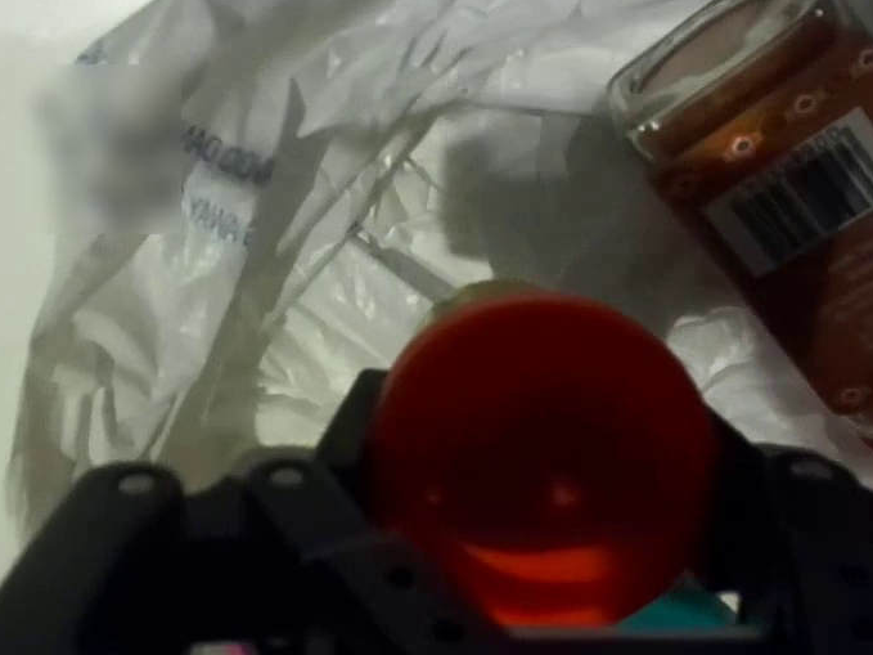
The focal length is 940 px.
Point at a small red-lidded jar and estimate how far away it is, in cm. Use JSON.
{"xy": [540, 439], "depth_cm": 13.9}
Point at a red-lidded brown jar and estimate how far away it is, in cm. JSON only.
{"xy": [862, 246], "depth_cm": 16.5}
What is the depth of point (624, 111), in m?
0.177
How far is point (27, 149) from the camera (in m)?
0.244
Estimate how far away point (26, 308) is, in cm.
26.6
